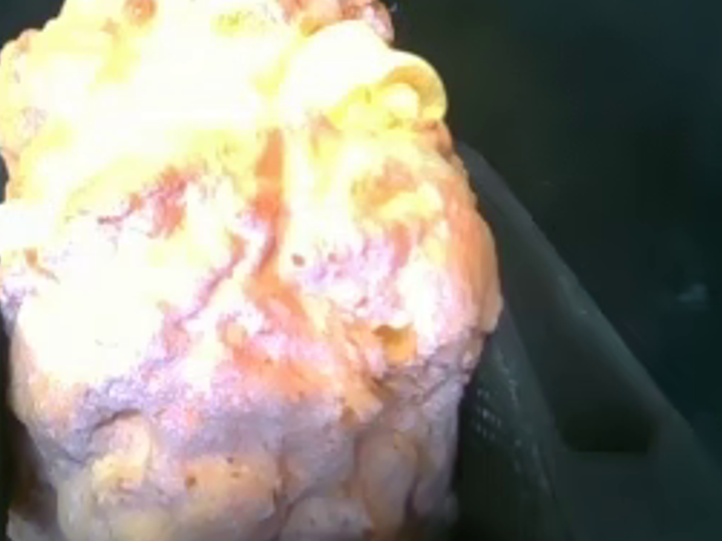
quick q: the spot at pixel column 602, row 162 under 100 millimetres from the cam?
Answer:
no
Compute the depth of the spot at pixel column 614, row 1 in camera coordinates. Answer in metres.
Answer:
approx. 0.143 metres
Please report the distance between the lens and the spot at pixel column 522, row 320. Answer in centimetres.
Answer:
approx. 10.6 centimetres
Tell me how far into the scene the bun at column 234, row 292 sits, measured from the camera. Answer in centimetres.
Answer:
approx. 8.9 centimetres
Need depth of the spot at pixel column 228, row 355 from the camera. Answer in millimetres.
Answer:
approx. 87 millimetres
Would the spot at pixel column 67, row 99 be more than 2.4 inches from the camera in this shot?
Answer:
yes
